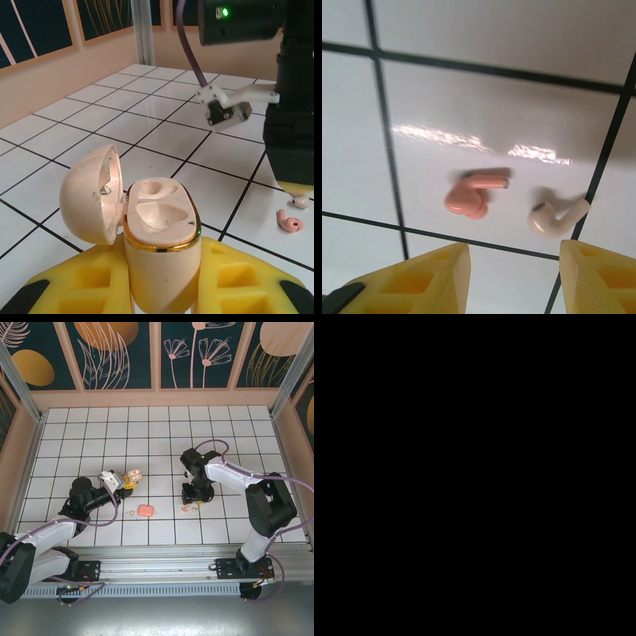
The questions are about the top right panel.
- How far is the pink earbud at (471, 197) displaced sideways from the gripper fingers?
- 0.020 m to the left
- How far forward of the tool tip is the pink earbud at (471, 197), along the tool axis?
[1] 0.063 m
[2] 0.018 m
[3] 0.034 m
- [3]
